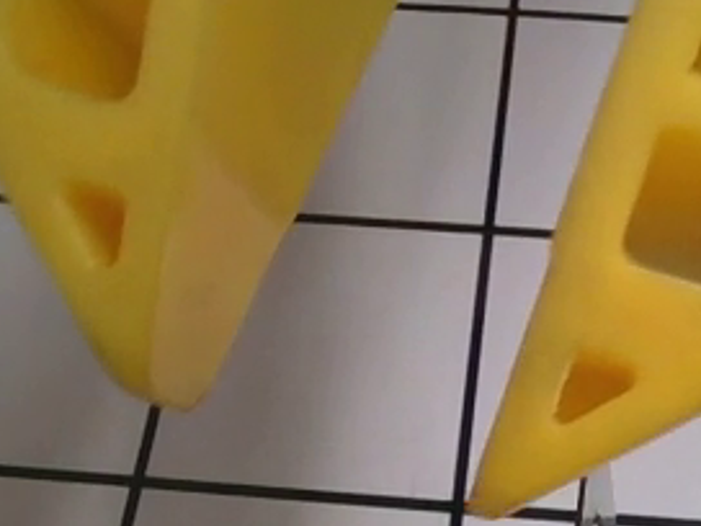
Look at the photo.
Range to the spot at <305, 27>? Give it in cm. approx. 9.5 cm
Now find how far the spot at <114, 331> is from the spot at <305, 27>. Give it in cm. approx. 3.3 cm
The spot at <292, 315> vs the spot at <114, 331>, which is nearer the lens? the spot at <114, 331>
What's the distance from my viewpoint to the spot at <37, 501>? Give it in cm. approx. 32.6 cm
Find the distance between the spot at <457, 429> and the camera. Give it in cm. approx. 31.7 cm
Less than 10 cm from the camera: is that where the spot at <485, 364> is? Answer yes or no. no
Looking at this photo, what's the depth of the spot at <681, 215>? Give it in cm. approx. 7.7 cm
